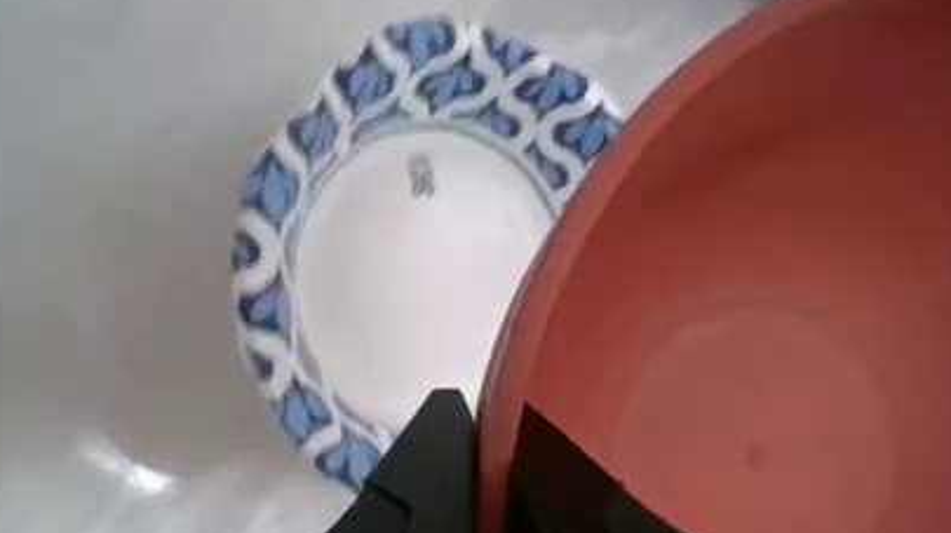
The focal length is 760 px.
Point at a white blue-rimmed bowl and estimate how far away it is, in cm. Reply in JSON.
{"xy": [412, 179], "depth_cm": 30.7}
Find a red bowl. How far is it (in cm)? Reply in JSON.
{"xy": [834, 374], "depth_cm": 14.1}
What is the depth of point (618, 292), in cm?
12.5
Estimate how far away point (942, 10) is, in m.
0.104
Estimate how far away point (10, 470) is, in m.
0.261
